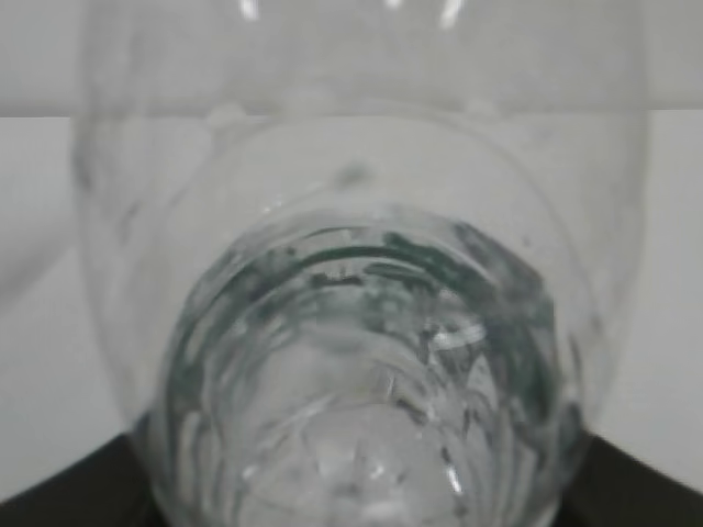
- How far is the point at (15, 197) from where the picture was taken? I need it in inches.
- Approximately 17.9 in.
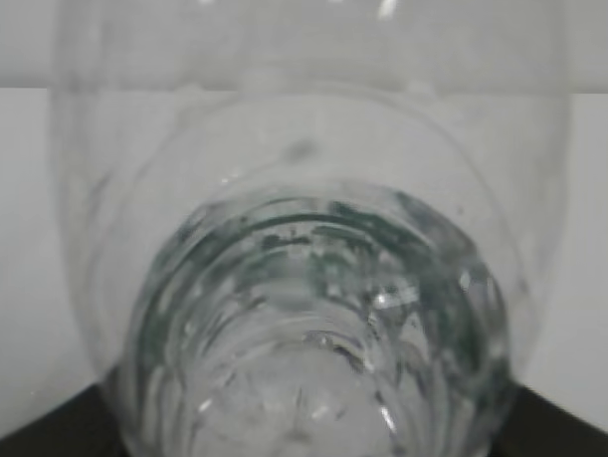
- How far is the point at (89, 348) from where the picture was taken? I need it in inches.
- Approximately 11.0 in.
